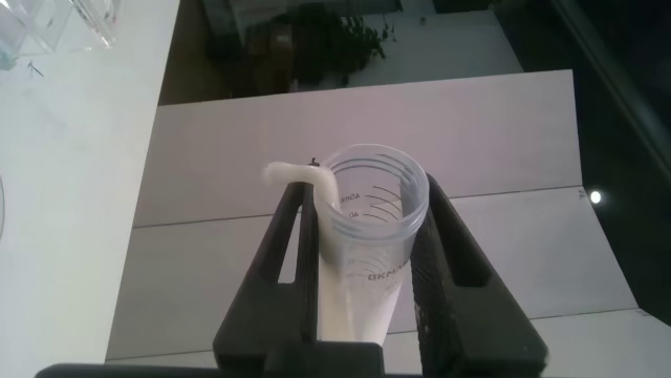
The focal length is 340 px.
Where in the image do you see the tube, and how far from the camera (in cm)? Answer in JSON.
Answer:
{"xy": [373, 231], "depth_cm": 9.4}

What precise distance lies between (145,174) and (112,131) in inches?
35.95

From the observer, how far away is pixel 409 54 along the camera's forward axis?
418.8 cm

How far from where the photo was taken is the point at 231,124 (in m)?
1.153

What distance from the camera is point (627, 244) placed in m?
2.751

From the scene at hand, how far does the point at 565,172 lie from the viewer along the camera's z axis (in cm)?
117.1

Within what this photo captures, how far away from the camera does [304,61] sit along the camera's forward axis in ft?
12.605

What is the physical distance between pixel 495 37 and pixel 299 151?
4188 millimetres

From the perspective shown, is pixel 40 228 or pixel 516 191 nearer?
pixel 40 228

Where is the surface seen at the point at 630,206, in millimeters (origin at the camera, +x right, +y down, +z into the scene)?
(2410, 111, 2722)

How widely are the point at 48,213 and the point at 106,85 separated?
13.8 cm

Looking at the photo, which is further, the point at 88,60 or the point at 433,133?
the point at 433,133

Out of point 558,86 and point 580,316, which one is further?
point 558,86

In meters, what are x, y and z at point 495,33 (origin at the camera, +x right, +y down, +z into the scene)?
(2.054, -2.014, 4.266)

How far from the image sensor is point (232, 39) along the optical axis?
3.345m

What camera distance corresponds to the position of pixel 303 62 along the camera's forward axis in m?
3.840

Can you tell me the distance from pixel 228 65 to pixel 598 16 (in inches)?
139.92

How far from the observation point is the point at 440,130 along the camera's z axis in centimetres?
116.8
